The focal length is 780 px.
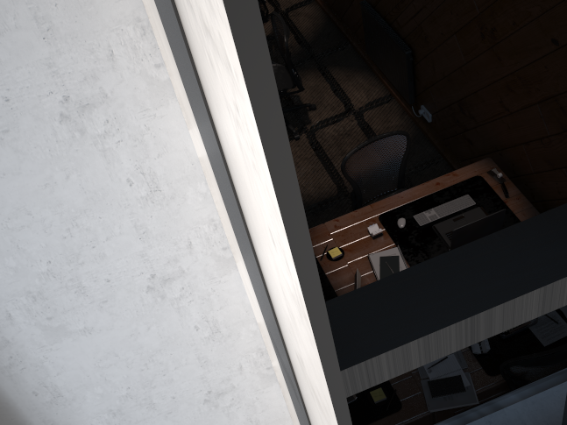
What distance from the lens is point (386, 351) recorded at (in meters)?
0.90

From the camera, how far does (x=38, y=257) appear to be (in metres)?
1.11

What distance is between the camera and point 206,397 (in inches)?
58.3

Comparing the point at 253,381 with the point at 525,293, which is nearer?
the point at 525,293

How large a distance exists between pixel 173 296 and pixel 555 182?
4566mm

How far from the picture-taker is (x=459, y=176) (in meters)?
5.87

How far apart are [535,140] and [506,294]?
4742mm

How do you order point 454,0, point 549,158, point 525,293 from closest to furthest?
1. point 525,293
2. point 549,158
3. point 454,0

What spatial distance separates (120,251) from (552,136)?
449 cm

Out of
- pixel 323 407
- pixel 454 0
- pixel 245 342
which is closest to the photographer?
pixel 323 407

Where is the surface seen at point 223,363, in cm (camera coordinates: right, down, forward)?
(-11, 28, 143)

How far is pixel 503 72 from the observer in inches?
215

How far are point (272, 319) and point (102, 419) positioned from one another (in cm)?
75

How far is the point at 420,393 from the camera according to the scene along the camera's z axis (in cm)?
470

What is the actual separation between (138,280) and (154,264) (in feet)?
0.13

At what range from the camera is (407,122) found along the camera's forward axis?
7529mm

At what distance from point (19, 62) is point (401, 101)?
6.96m

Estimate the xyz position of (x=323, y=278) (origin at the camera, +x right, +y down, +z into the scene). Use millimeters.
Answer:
(281, 461, 5434)

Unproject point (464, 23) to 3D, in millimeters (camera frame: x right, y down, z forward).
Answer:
(1323, -1387, 5776)

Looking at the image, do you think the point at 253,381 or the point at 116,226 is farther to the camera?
the point at 253,381

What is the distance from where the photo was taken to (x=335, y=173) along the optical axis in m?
7.23

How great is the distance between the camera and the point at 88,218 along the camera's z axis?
1100 mm

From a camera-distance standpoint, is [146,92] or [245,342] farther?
[245,342]
